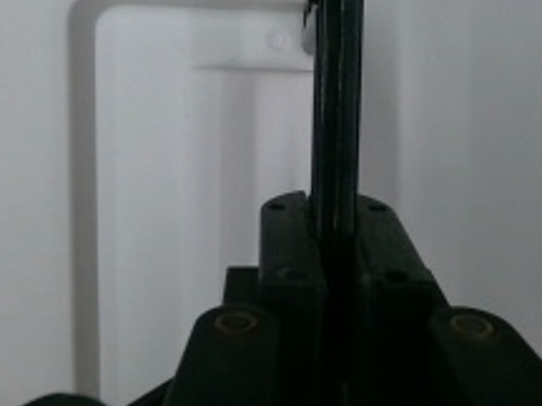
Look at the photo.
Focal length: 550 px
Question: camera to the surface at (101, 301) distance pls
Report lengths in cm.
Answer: Approximately 28.3 centimeters

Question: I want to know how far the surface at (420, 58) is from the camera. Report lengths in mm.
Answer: Approximately 287 millimeters

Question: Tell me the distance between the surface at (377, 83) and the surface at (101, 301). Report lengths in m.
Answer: Approximately 0.184 meters

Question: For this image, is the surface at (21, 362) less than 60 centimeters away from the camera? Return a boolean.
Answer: True

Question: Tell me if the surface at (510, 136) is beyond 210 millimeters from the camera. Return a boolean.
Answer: True

